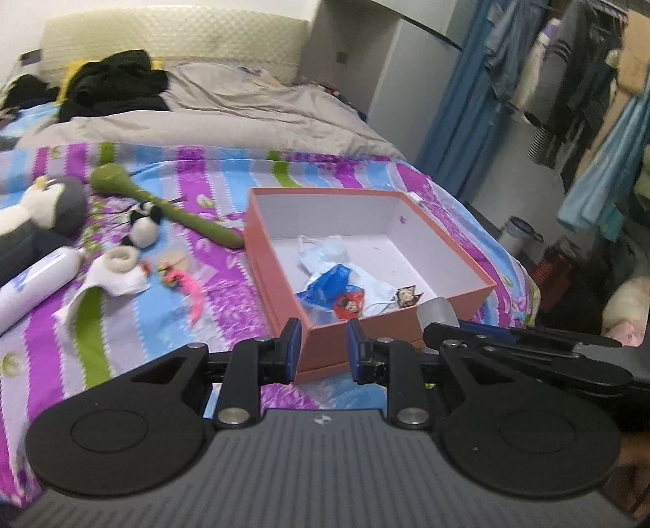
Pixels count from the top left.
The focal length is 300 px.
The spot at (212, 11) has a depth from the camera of 1.34 m.
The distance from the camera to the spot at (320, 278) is 0.45 m.
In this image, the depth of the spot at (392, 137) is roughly 2.26 m.
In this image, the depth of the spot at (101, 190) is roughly 0.55 m.
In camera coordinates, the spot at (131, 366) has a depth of 0.32 m.
